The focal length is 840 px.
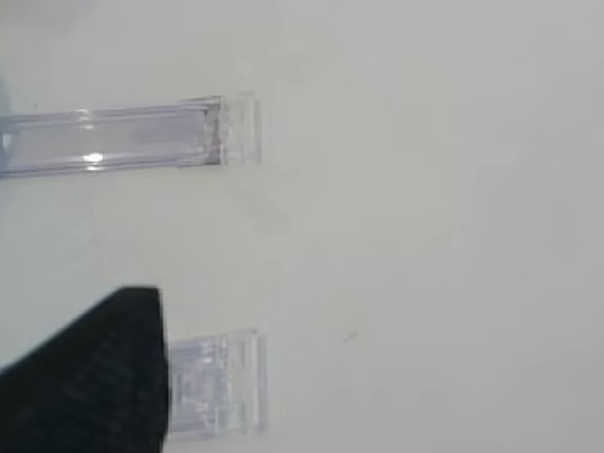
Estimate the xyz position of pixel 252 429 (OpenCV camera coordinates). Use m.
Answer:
(-0.018, 0.075, 0.327)

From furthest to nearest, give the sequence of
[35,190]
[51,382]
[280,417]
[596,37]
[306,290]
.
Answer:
[596,37]
[35,190]
[306,290]
[280,417]
[51,382]

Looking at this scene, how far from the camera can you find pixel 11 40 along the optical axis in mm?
445

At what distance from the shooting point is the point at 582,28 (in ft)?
1.414

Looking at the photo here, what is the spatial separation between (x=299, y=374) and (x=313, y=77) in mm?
157

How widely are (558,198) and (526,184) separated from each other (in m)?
0.015

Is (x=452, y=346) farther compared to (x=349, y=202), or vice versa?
(x=349, y=202)

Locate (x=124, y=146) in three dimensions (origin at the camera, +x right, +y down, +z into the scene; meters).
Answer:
(-0.081, -0.037, 0.403)

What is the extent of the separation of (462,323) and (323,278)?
0.061m

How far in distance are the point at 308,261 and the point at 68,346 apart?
0.263 m

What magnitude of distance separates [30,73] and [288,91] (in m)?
0.126

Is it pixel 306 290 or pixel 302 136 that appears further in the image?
pixel 302 136

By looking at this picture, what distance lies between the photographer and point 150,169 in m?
0.396

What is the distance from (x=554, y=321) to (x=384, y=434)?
84 mm

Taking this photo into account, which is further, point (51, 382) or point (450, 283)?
point (450, 283)

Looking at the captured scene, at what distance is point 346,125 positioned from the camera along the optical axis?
0.404 meters

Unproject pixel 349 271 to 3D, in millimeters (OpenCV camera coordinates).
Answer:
(20, 19, 360)

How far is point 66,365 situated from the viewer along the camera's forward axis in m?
0.098

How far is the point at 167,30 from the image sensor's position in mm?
445

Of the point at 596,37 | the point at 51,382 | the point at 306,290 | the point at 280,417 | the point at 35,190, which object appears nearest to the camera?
the point at 51,382

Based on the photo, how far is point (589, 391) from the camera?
326 millimetres

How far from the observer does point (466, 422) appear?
12.69 inches

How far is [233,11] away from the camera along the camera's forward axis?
0.450 metres
